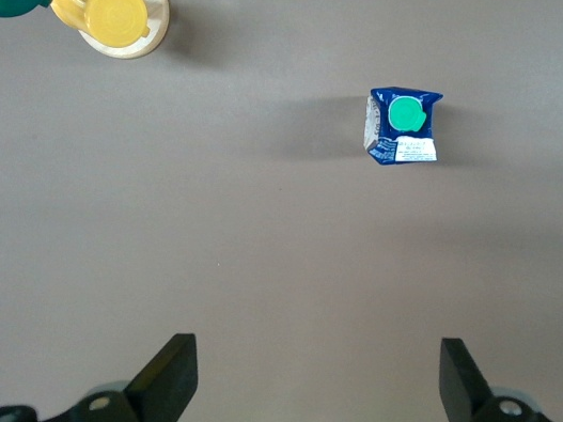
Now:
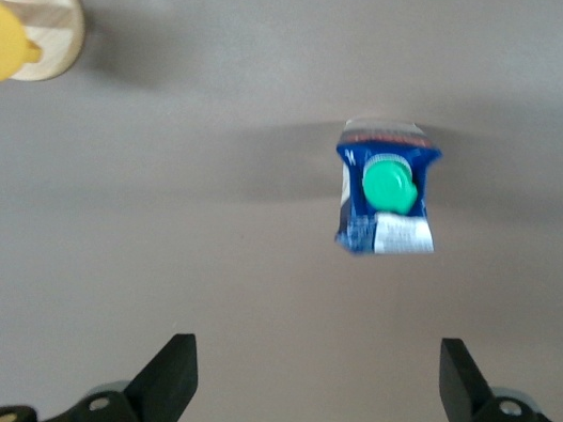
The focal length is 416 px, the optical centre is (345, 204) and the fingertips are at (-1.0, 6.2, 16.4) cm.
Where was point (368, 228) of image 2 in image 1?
[391, 145]
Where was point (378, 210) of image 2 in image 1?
[398, 134]
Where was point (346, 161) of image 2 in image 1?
[377, 99]
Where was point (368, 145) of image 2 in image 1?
[392, 90]
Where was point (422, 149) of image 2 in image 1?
[430, 93]
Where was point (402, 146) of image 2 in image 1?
[416, 92]
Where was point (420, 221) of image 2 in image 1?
[427, 139]
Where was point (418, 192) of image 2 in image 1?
[427, 117]
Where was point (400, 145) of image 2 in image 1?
[414, 91]
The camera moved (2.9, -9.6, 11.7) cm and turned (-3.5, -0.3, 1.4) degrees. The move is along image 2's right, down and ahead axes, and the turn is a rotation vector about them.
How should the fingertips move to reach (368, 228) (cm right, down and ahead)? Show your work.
Match in image 1: (391, 145)
Lens distortion: small
Corrected for the turn = (391, 145) rotated by (3.5, 0.3, -1.4) degrees = (392, 118)
Parallax in y = 118 - 228 = -110 px
Pixels from centre = 118 - 204 = -86 px
Depth = (focal length * move down - pixels from centre * move ahead) / parallax = (416 * (-9.6) - (-86) * 11.7) / (-110) = (-3993.6 - (-1006.2)) / (-110) = -2987.4 / (-110) = 27.2 cm
Right of the camera = (x - centre x) * depth / focal length = (368 - 345) * 27.2 / 416 = 1.5 cm
Down from the camera = (y - centre y) * depth / focal length = (228 - 204) * 27.2 / 416 = 1.6 cm
From the fingertips = (right, down, depth) - fingertips = (1.5, 1.6, 27.2) - (-1.0, 6.2, 16.4) = (2.5, -4.6, 10.8) cm
Between the fingers? no
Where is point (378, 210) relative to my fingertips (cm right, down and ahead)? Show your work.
Match in image 1: (398, 134)
Lens distortion: small
Corrected for the turn = (398, 134) rotated by (3.5, 0.3, -1.4) degrees = (399, 106)
Parallax in y = 106 - 210 = -104 px
Pixels from centre = 106 - 204 = -98 px
Depth = (focal length * move down - pixels from centre * move ahead) / parallax = (416 * (-9.6) - (-98) * 11.7) / (-104) = (-3993.6 - (-1146.6)) / (-104) = -2847 / (-104) = 27.4 cm
Right of the camera = (x - centre x) * depth / focal length = (378 - 345) * 27.4 / 416 = 2.2 cm
Down from the camera = (y - centre y) * depth / focal length = (210 - 204) * 27.4 / 416 = 0.4 cm
From the fingertips = (right, down, depth) - fingertips = (2.2, 0.4, 27.4) - (-1.0, 6.2, 16.4) = (3.2, -5.8, 11.0) cm
Between the fingers? no
